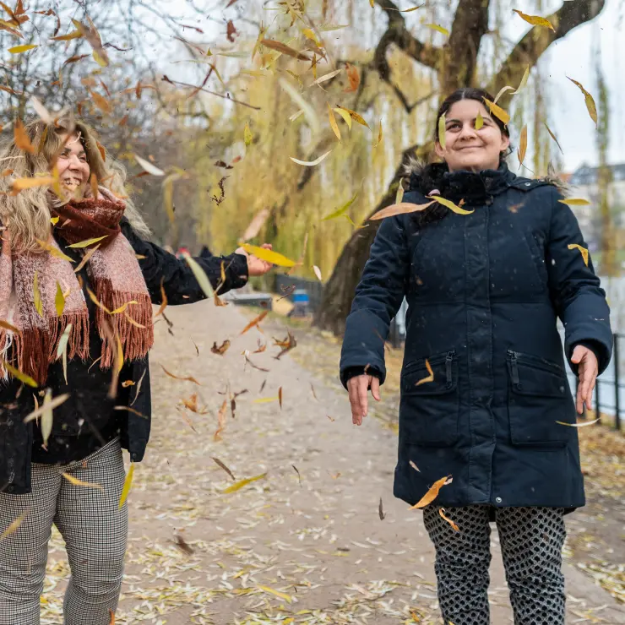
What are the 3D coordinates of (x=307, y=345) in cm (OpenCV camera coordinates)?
(-9, 56, 1277)

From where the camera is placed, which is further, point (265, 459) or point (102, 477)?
point (265, 459)

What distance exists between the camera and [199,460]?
602 centimetres

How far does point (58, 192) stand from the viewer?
1.87 meters

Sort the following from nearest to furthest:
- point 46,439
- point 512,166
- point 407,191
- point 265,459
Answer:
1. point 46,439
2. point 407,191
3. point 265,459
4. point 512,166

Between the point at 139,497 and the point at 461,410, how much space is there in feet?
11.0

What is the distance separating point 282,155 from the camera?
35.0ft

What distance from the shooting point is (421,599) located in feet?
10.9

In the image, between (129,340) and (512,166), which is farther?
(512,166)

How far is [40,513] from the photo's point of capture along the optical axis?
7.04ft

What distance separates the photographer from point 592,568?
3.82 meters

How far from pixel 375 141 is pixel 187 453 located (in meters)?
4.19

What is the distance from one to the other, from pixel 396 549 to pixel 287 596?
0.83m

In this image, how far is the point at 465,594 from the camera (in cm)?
224

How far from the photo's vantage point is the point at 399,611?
10.4 ft

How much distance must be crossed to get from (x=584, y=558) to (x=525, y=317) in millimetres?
2318

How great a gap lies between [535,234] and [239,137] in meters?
9.72

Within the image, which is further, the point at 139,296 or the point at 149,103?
the point at 149,103

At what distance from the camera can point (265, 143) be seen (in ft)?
35.0

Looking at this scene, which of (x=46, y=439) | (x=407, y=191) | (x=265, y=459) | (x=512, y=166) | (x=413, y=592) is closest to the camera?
(x=46, y=439)

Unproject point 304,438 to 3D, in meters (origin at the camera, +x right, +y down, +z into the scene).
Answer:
(-0.07, 1.13, 6.78)

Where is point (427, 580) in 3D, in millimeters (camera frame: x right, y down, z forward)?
(534, 1243, 3521)

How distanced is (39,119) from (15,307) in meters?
0.61
